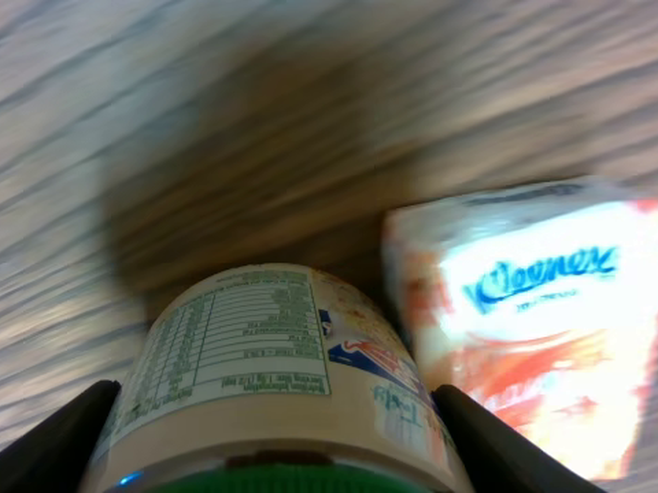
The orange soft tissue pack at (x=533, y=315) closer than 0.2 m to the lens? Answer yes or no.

Yes

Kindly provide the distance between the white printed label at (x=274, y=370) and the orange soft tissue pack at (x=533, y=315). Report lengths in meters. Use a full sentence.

The distance separating the white printed label at (x=274, y=370) and the orange soft tissue pack at (x=533, y=315) is roughly 0.060 m.

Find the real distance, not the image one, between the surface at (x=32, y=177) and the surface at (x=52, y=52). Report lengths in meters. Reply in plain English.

Straight-line distance, the surface at (x=32, y=177) to the surface at (x=52, y=52): 0.028 m.

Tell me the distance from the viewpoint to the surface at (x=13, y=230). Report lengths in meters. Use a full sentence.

The camera is separated from the surface at (x=13, y=230) by 0.099 m.

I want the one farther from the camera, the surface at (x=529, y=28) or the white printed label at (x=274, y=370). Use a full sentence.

Of the pair the surface at (x=529, y=28) and the white printed label at (x=274, y=370), the one farther out is the surface at (x=529, y=28).

